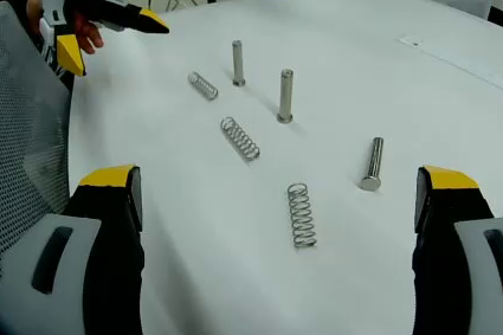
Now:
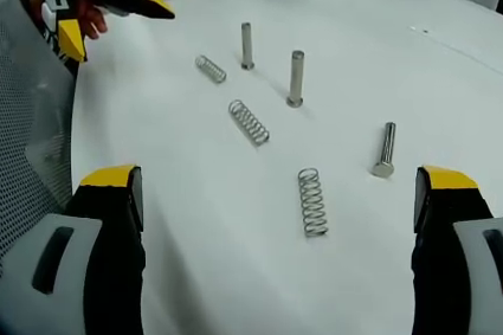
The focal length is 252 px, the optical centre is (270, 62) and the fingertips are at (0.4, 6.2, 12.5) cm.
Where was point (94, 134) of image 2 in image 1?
[90, 146]
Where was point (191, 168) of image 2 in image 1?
[186, 182]
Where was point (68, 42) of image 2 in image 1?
[66, 55]
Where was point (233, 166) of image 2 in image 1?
[226, 180]
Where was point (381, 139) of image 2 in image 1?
[369, 153]
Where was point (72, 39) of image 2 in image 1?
[70, 53]
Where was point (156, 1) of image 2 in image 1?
[151, 16]
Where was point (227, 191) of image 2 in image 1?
[221, 204]
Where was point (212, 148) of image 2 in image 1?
[205, 163]
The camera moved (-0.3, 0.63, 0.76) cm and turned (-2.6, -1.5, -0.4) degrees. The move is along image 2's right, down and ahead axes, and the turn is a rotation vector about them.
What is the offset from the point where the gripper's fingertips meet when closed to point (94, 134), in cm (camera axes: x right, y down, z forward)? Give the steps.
Match in image 1: (90, 146)
Lens distortion: too large to triangulate
Depth ≈ 20.2 cm
Right of the camera ≈ -18.0 cm
Down from the camera ≈ 7.4 cm
From the fingertips = (right, down, depth) - fingertips = (-18.0, 7.4, 20.2) - (0.4, 6.2, 12.5) = (-18.4, 1.2, 7.7) cm
Would closing now pinch that exact spot? no
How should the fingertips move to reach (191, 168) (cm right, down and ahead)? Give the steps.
Match in image 1: (186, 182)
Lens distortion: too large to triangulate
Depth ≈ 18.2 cm
Right of the camera ≈ -6.4 cm
Down from the camera ≈ 8.6 cm
From the fingertips = (right, down, depth) - fingertips = (-6.4, 8.6, 18.2) - (0.4, 6.2, 12.5) = (-6.8, 2.4, 5.7) cm
Would closing now pinch that exact spot? no
